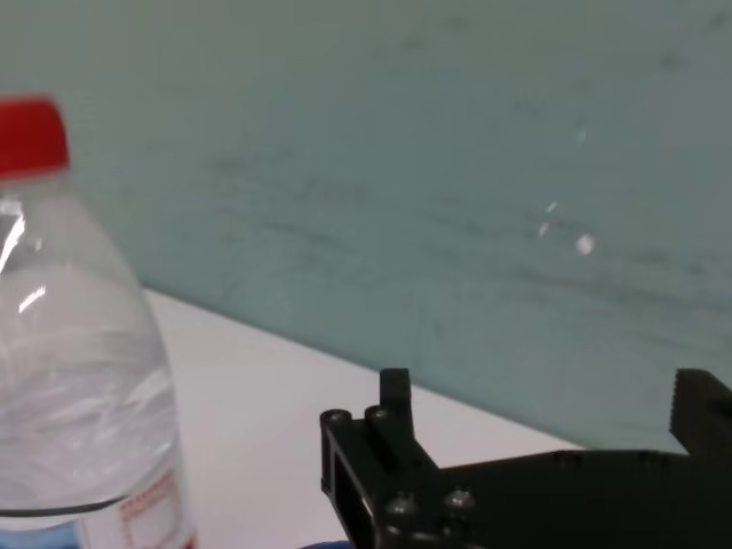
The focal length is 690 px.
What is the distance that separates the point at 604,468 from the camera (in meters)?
0.108

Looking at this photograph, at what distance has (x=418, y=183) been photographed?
0.456m

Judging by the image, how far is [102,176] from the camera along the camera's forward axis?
2.578ft

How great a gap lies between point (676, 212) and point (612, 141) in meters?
0.048

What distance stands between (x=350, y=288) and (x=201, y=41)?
0.241 meters

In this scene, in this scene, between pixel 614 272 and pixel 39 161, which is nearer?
pixel 39 161

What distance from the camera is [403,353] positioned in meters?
0.520

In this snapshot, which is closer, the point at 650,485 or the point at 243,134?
the point at 650,485

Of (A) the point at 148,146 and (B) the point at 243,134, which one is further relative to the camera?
(A) the point at 148,146

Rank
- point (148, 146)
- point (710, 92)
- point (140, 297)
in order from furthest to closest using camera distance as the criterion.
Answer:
point (148, 146), point (710, 92), point (140, 297)

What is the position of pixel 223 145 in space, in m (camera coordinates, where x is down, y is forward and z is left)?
(-0.120, 0.602, 0.132)

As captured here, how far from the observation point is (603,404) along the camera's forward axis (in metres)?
0.409

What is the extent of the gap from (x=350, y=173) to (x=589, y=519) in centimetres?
42.1

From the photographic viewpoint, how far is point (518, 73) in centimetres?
38.0

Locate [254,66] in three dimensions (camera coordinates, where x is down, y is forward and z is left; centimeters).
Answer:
(-16.8, 53.8, 9.4)

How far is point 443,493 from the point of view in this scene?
103 millimetres

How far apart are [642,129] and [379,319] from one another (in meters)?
0.247

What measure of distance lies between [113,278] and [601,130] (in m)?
0.261

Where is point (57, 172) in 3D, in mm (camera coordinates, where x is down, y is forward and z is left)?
(-30, 185, 84)

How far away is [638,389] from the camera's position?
389mm

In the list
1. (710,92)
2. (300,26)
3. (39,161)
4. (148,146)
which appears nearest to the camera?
(39,161)

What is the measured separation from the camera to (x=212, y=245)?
2.179 feet

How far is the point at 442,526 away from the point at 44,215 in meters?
0.142
